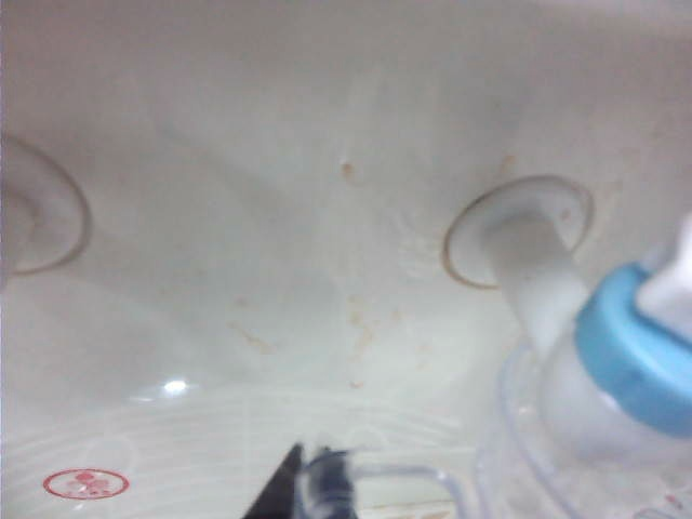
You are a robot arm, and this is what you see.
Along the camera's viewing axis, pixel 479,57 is 7.9 centimeters out.
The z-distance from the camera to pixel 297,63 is 7.6 centimeters.
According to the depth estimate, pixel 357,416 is 15.8 centimeters from the camera.
